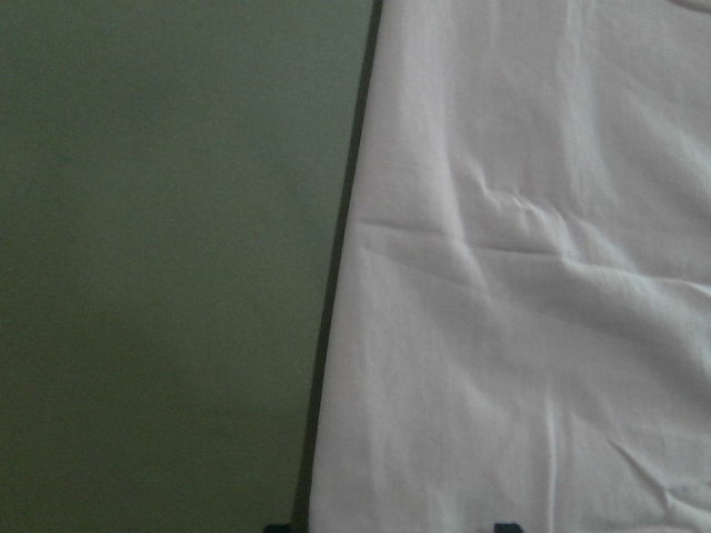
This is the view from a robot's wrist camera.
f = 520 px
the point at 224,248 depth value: 16.0 cm.
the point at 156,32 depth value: 16.5 cm.
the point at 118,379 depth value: 15.0 cm.
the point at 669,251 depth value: 18.9 cm.
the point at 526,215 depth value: 18.0 cm.
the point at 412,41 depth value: 18.0 cm.
